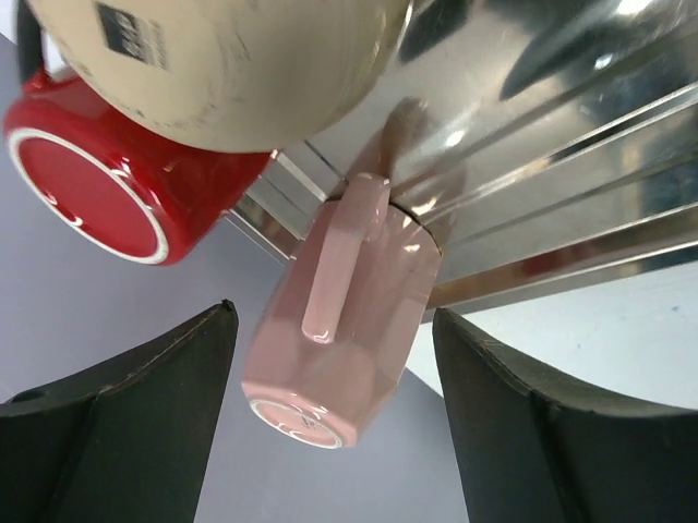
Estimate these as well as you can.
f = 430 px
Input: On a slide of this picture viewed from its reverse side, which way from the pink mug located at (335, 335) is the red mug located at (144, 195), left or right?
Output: right
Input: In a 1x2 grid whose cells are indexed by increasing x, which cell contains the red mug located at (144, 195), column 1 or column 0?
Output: column 0
